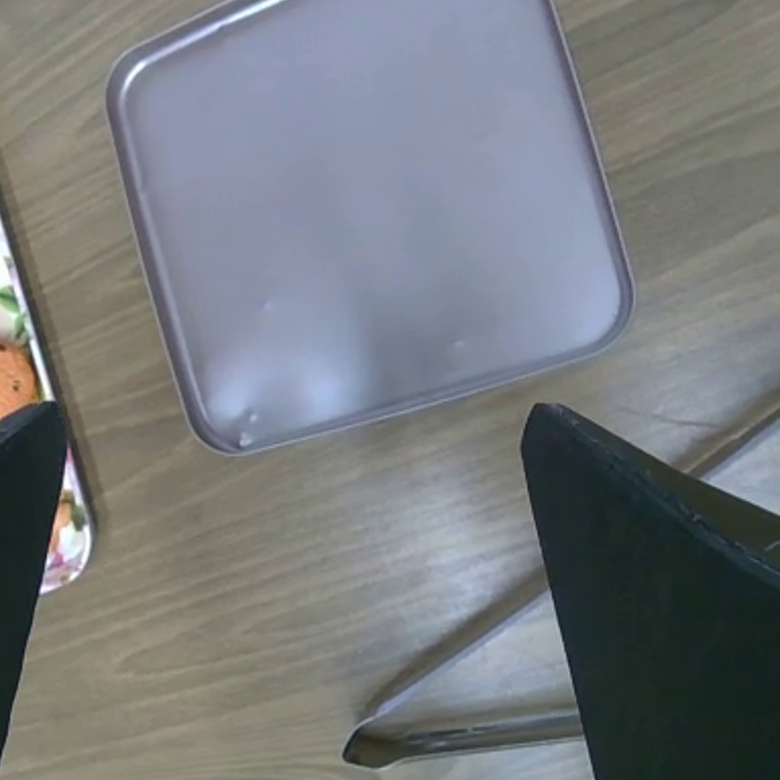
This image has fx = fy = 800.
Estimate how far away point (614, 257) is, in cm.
31.2
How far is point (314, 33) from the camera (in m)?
0.358
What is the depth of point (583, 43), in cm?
32.6
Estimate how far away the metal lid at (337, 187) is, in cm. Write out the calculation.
True span: about 20.2 cm
Endpoints: (138, 243), (588, 118)
Span in the image = sqrt((588 - 138)^2 + (243 - 118)^2) = 467 px
Distance from the camera = focal length * true span / span in the image = 800 * 20.2 / 467 = 34.6 cm
